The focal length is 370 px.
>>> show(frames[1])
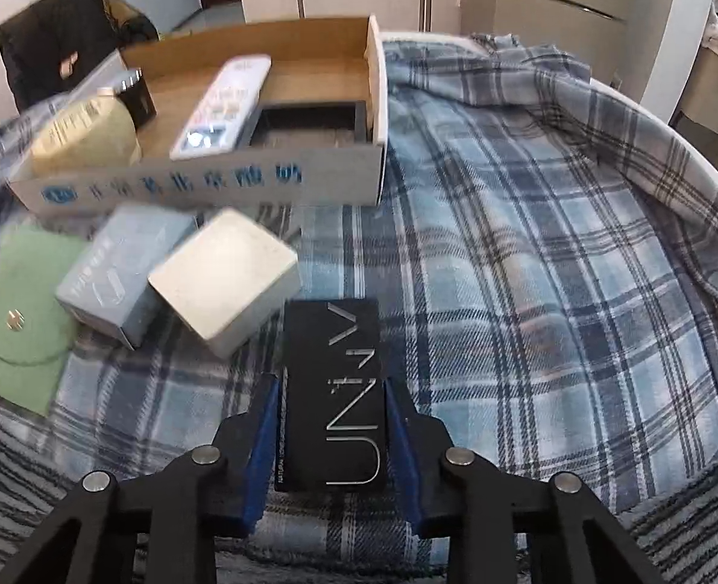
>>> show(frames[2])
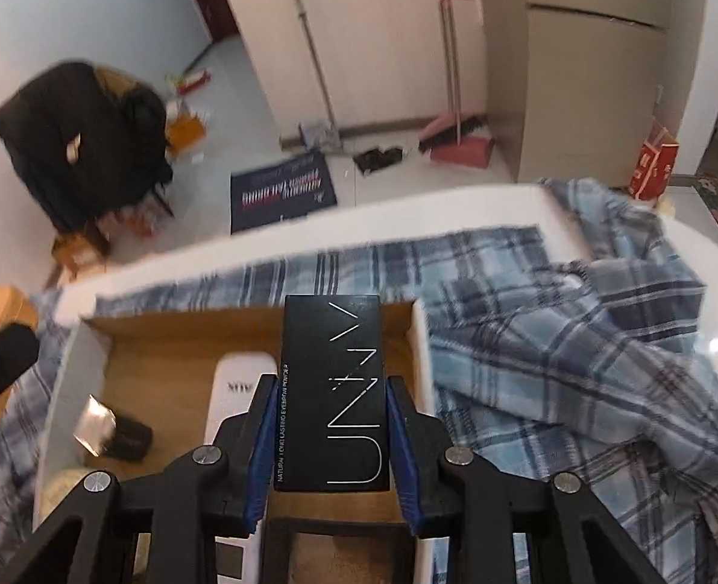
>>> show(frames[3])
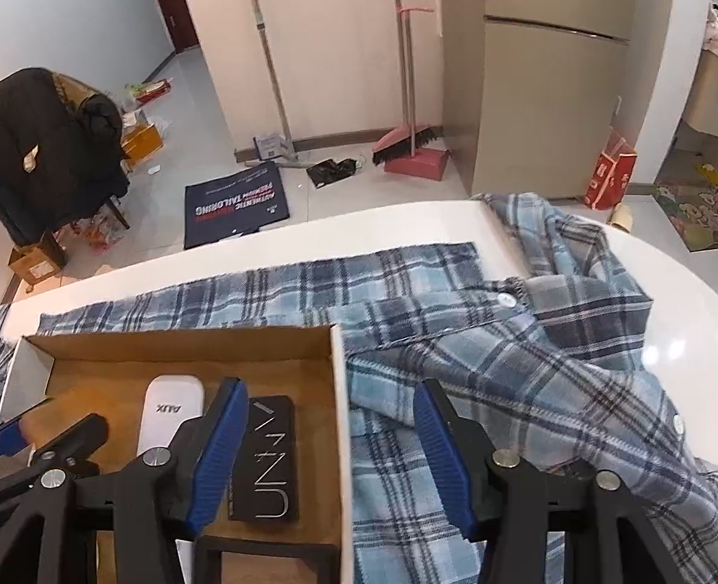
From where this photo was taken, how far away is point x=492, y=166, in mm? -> 1178 millimetres
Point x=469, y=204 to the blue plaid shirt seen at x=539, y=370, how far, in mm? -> 166 millimetres
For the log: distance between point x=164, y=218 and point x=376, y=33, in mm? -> 1173 millimetres
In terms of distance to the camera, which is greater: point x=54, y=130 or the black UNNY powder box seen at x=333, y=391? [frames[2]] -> point x=54, y=130
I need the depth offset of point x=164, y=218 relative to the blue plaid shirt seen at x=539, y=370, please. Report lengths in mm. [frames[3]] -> 1267 millimetres
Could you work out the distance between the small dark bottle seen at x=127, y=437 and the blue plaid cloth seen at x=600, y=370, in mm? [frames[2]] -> 270 millimetres
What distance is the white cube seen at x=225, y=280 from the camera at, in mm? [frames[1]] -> 133 millimetres
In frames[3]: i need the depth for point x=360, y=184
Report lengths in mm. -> 1427 millimetres
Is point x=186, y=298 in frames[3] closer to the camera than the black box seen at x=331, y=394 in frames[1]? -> no
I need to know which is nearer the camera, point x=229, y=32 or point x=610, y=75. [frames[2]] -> point x=610, y=75
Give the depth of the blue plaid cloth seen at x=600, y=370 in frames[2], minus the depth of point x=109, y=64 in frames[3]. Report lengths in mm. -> -1882 millimetres
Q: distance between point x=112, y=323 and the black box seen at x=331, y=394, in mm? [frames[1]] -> 92 millimetres
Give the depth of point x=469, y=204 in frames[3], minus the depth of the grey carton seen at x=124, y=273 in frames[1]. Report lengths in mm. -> 163 millimetres
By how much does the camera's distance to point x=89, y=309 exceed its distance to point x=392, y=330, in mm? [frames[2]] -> 76 millimetres
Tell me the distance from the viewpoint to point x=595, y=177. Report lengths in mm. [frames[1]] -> 204 millimetres
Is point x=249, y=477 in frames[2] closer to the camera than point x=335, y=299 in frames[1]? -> yes
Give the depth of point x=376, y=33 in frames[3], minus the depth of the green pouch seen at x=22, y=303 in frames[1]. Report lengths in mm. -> 1026 millimetres
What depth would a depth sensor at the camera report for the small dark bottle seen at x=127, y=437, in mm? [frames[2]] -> 180 millimetres
